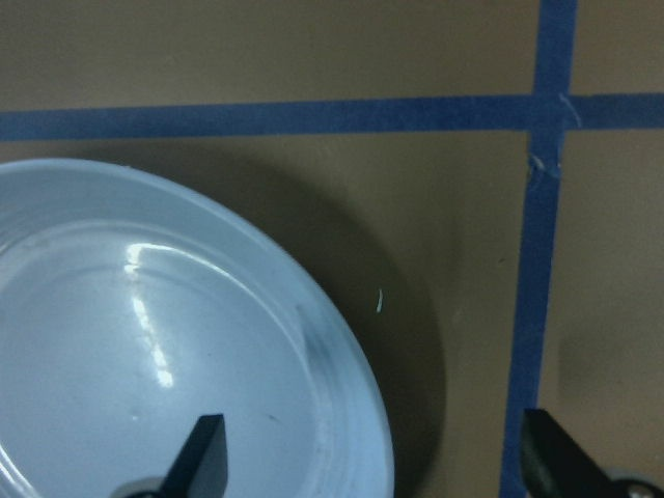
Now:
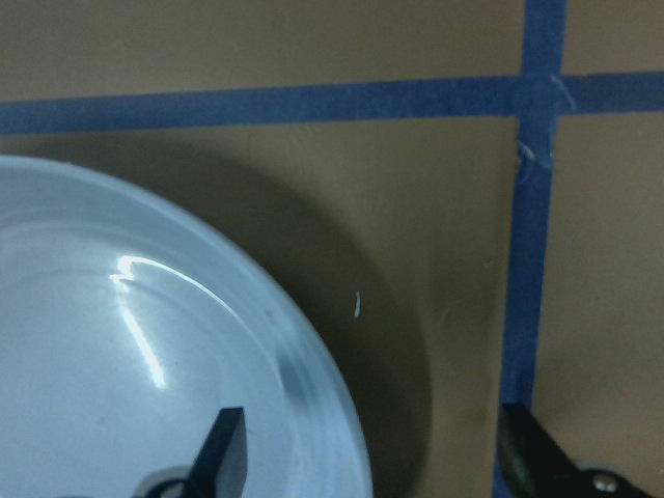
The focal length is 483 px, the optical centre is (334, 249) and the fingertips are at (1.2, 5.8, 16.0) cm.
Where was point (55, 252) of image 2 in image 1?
[99, 249]
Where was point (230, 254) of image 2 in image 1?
[272, 251]
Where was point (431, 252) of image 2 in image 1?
[448, 252]
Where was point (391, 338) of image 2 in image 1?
[410, 332]
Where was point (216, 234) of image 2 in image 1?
[260, 233]
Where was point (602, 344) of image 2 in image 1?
[603, 339]
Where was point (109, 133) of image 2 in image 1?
[157, 140]
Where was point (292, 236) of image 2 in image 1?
[321, 236]
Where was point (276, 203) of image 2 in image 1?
[308, 207]
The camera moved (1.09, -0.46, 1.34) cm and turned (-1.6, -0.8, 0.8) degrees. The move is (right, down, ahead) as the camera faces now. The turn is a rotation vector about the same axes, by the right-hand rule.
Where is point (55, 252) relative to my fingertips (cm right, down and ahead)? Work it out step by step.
Same point in image 1: (99, 249)
Lens distortion: small
With the camera's turn undone = (99, 249) rotated by (1.6, 0.8, -0.8) degrees = (107, 239)
Disparity in x = 107 - 55 = 52 px
Pixels from centre = 107 - 334 = -227 px
Depth = (focal length * move right - pixels from centre * move ahead) / disparity = (483 * 1.09 - (-227) * 1.34) / 52 = (526.47 - (-304.18)) / 52 = 830.65 / 52 = 16.0 cm
Right of the camera = (x - centre x) * depth / focal length = (55 - 334) * 16.0 / 483 = -9.2 cm
Down from the camera = (y - centre y) * depth / focal length = (252 - 249) * 16.0 / 483 = 0.1 cm
From the fingertips = (right, down, depth) - fingertips = (-9.2, 0.1, 16.0) - (1.2, 5.8, 16.0) = (-10.4, -5.7, 0.0) cm
Between the fingers? no
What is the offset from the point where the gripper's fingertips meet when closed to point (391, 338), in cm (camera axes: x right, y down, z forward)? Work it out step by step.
Same point in image 1: (410, 332)
Lens distortion: small
With the camera's turn undone = (410, 332) rotated by (1.6, 0.8, -0.8) degrees = (418, 317)
Disparity in x = 418 - 391 = 27 px
Pixels from centre = 418 - 334 = 84 px
Depth = (focal length * move right - pixels from centre * move ahead) / disparity = (483 * 1.09 - 84 * 1.34) / 27 = (526.47 - 112.56) / 27 = 413.91 / 27 = 15.3 cm
Right of the camera = (x - centre x) * depth / focal length = (391 - 334) * 15.3 / 483 = 1.8 cm
Down from the camera = (y - centre y) * depth / focal length = (338 - 249) * 15.3 / 483 = 2.8 cm
From the fingertips = (right, down, depth) - fingertips = (1.8, 2.8, 15.3) - (1.2, 5.8, 16.0) = (0.6, -3.0, -0.7) cm
Between the fingers? no
